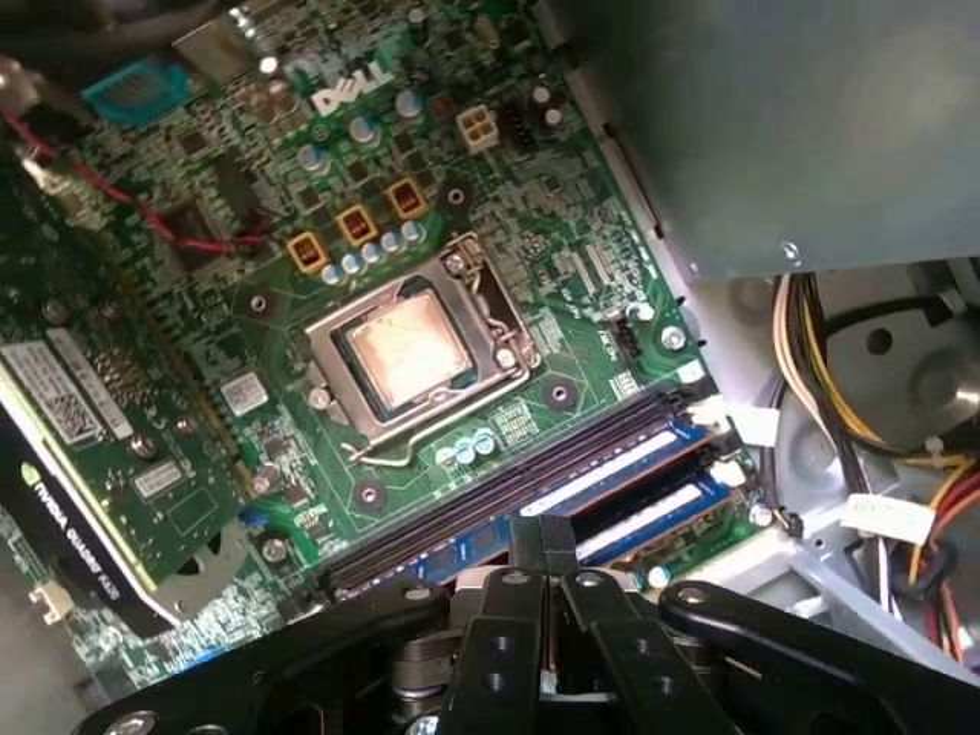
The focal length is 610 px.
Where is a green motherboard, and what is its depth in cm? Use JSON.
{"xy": [365, 279], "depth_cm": 20.0}
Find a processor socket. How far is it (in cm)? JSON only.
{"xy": [431, 345], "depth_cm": 20.1}
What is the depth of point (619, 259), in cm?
20.4
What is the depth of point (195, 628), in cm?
21.4
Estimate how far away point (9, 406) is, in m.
0.134
